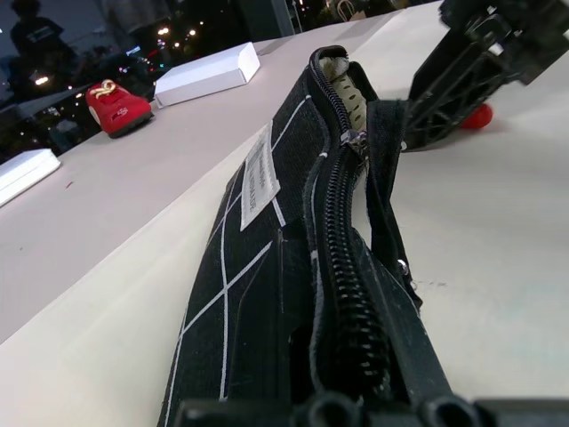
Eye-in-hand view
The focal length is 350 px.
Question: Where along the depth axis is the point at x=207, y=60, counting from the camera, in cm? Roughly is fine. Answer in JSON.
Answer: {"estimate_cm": 60}

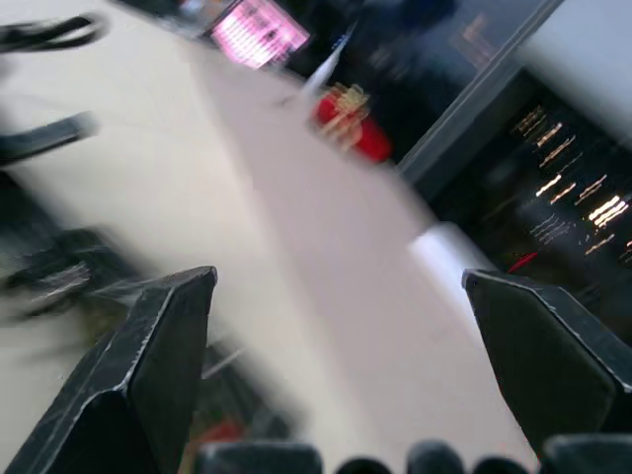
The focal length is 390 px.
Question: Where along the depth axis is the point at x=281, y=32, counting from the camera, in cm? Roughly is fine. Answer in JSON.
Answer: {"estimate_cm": 101}

